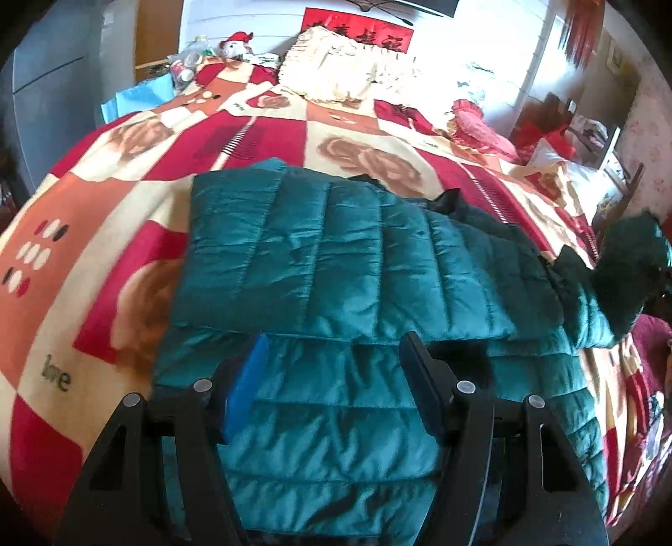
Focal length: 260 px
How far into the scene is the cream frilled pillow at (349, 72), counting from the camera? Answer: Roughly 68 cm
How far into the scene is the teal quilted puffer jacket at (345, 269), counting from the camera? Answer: Roughly 17 cm
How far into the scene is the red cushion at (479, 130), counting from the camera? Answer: Roughly 71 cm
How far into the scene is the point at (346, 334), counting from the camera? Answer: Roughly 15 cm
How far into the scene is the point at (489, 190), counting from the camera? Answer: Roughly 44 cm
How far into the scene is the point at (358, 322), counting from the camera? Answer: Roughly 15 cm
